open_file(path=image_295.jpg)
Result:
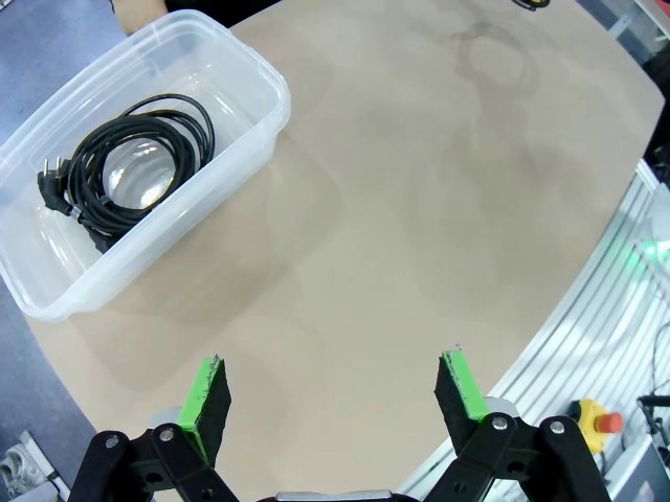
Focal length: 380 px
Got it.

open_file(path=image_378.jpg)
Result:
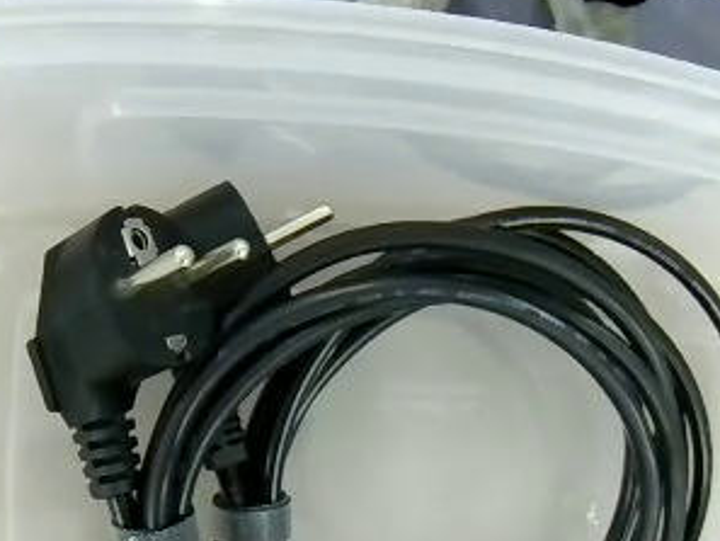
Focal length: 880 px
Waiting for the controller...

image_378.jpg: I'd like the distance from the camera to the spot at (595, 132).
7.1 inches or so.

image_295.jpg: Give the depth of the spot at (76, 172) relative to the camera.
I'd say 13.7 inches.

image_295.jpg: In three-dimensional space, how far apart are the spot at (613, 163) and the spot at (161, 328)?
approx 28.1 inches

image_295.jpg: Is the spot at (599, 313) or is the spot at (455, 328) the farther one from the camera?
the spot at (599, 313)

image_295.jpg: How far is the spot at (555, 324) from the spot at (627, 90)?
Roughly 20.3 inches.

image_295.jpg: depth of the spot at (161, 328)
Roughly 15.0 inches from the viewpoint.

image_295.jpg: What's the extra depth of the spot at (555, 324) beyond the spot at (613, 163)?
3.2 inches, approximately.

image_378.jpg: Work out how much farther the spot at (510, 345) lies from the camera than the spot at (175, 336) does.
3.0 inches behind.

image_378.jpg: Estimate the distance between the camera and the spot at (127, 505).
Somewhere near 7.5 inches.

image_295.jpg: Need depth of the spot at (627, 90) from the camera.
Estimated at 22.1 inches.

